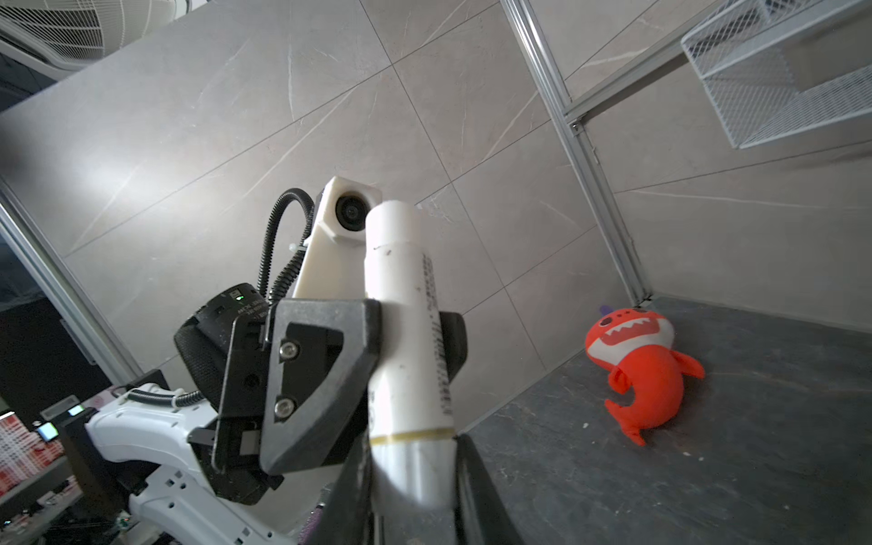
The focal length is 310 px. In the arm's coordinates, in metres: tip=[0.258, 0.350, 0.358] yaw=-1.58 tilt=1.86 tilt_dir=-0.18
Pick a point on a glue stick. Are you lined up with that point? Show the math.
Glue stick: pixel (401, 305)
Spot straight below the gripper: (413, 447)
Error right in the image ≈ 0.016 m (as if seen from straight overhead; perspective puts the point's pixel left of the landing spot)
Error up in the image ≈ 0.005 m
Image right, in the arm's axes = (cos(yaw), sin(yaw)) = (cos(-1.58), sin(-1.58)) = (-0.009, -1.000)
Image up, in the arm's axes = (-sin(yaw), cos(yaw)) = (1.000, -0.009)
Move = error right · image right + error up · image up = 0.016 · (-0.009, -1.000) + 0.005 · (1.000, -0.009) = (0.005, -0.016) m
New position = tip + move = (0.258, 0.350) + (0.005, -0.016) = (0.263, 0.334) m
Distance to move = √(0.005² + (-0.016)²) = 0.017 m
Lined up (within 0.02 m)? 0.017 < 0.02, so yes
